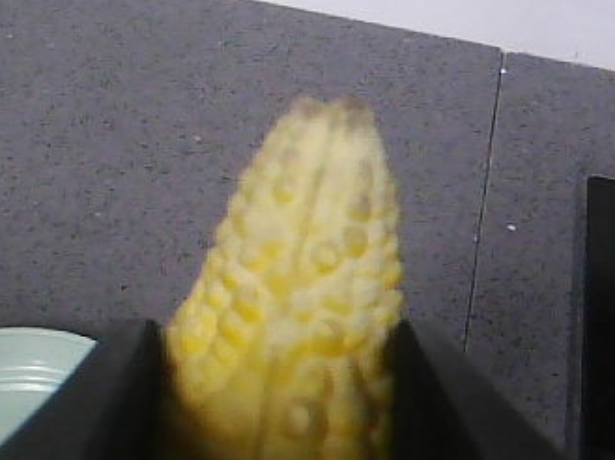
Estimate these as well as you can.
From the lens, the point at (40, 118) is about 0.58 m away.
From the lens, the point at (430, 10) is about 0.64 m away.
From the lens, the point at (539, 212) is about 0.57 m away.
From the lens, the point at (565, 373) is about 0.50 m away.
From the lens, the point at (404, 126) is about 0.60 m away.
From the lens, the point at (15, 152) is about 0.57 m away.
